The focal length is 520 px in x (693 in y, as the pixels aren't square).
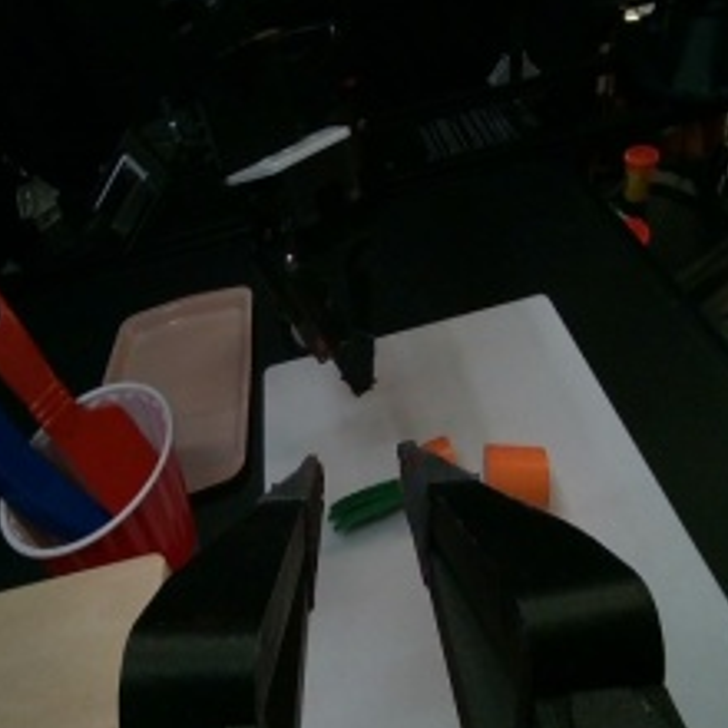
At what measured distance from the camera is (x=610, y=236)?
1.684 feet

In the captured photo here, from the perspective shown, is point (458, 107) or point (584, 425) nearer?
point (584, 425)

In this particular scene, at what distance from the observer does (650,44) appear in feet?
2.220

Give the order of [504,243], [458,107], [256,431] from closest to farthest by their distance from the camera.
[256,431] → [504,243] → [458,107]

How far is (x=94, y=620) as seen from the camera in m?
0.211

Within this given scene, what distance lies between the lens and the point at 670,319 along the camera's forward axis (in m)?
0.433

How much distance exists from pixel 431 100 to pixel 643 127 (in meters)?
0.277

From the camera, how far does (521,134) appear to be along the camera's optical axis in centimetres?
67.1

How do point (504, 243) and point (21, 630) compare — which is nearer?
point (21, 630)

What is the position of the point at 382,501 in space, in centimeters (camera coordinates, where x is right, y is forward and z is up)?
(1.2, 34.3, -6.9)

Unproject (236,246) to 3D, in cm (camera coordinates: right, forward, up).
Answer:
(-14.8, 60.5, 10.2)

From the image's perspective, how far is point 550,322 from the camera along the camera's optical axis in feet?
1.478

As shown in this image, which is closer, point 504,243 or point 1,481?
point 1,481

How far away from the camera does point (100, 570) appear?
22.7cm

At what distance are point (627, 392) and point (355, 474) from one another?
0.686 ft

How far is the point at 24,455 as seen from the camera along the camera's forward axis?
0.879ft

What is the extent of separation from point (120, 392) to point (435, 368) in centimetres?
24.1

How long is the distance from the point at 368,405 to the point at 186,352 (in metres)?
0.193

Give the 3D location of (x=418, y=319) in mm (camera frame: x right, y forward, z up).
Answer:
(50, 478, 30)

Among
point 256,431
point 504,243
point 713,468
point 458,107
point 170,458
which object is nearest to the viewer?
point 170,458

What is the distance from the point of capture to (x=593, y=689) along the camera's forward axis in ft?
0.234

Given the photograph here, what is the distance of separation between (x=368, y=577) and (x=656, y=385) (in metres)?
0.244

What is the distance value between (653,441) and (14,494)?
1.296ft
